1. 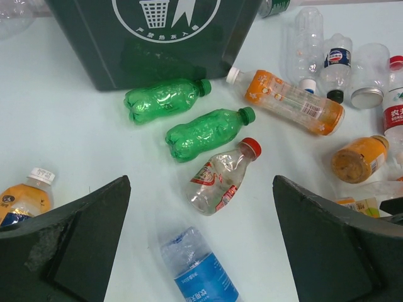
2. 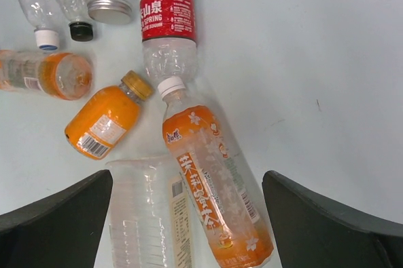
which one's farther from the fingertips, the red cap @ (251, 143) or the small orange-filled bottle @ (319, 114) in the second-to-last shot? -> The small orange-filled bottle
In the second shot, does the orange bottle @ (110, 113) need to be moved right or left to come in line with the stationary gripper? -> Right
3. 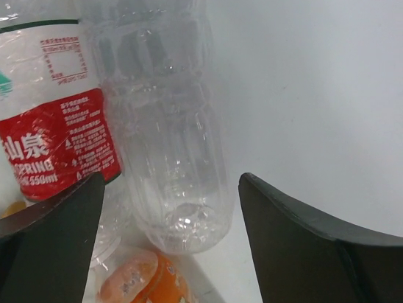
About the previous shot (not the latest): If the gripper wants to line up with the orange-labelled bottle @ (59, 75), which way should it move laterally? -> Left
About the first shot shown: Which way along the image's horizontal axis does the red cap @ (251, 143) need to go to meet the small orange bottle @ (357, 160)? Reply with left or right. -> Right
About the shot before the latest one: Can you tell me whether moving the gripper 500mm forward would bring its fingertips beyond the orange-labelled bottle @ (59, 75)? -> Yes
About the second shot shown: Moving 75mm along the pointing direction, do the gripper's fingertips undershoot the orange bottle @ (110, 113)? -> Yes
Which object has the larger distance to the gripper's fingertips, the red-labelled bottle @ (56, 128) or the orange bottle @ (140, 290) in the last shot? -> The orange bottle
